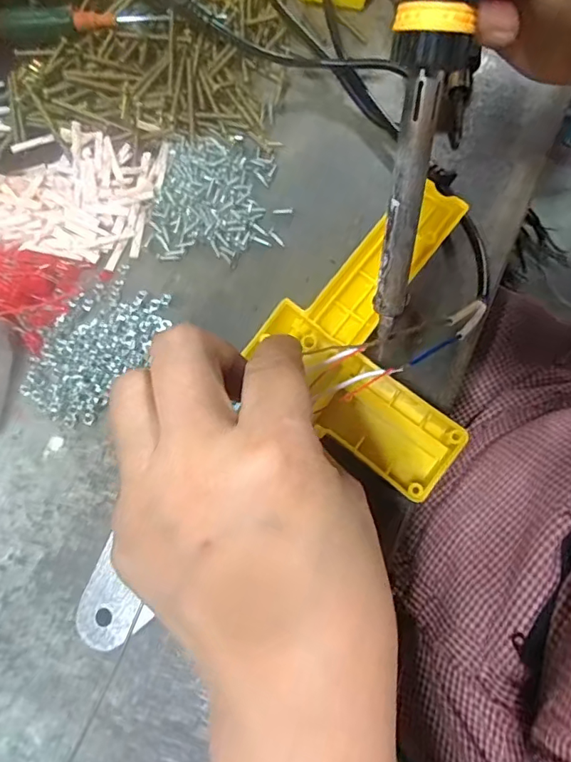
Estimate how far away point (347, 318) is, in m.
0.24
